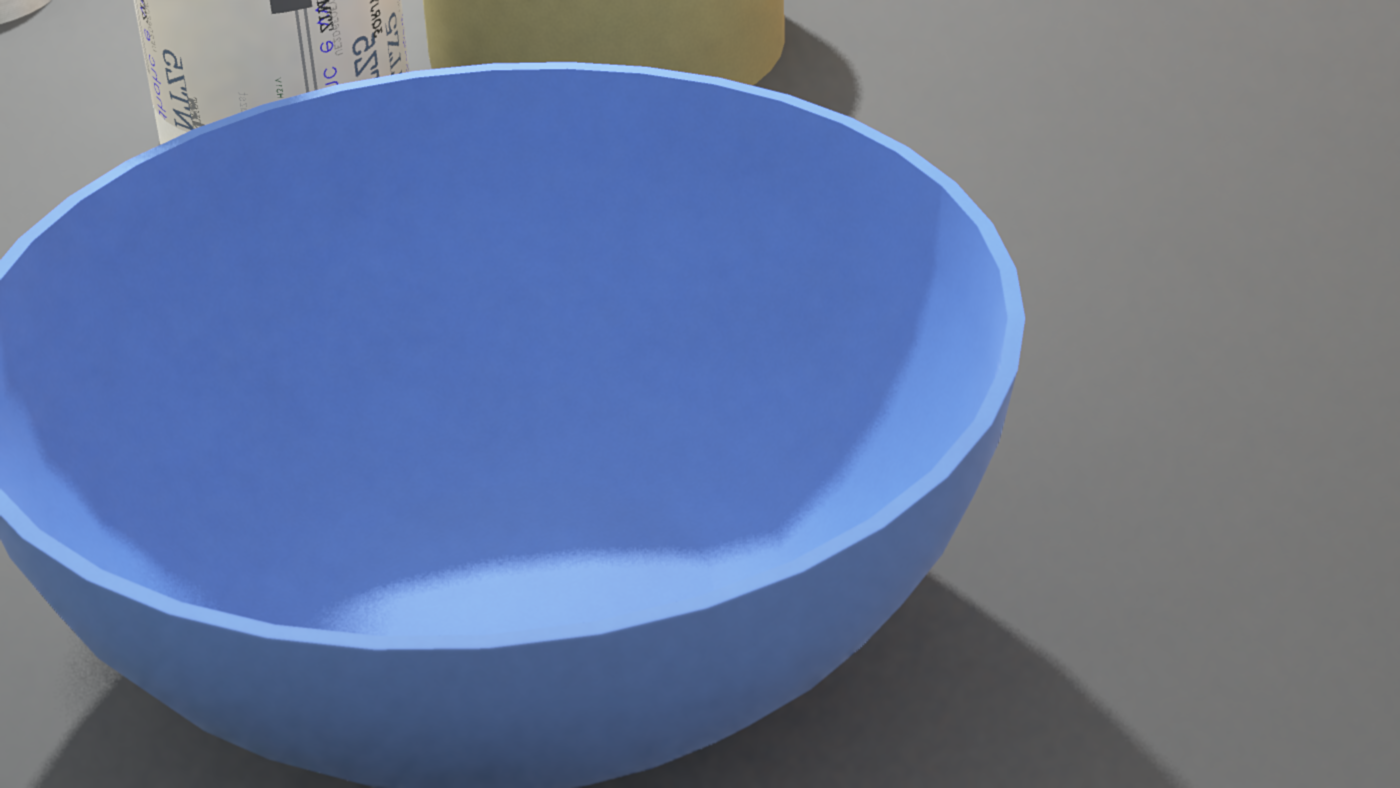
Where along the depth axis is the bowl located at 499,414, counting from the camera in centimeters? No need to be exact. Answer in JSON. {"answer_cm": 50}
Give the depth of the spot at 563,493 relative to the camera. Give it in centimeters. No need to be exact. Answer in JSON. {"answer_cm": 48}
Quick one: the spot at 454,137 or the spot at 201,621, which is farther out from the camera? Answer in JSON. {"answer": "spot at 454,137"}
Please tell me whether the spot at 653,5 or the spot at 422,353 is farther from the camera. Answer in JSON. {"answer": "spot at 653,5"}
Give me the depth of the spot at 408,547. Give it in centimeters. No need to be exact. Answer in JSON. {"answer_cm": 47}
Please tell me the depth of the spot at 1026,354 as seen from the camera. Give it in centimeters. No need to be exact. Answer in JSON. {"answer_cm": 53}
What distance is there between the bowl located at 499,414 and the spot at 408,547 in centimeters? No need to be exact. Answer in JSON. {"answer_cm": 4}
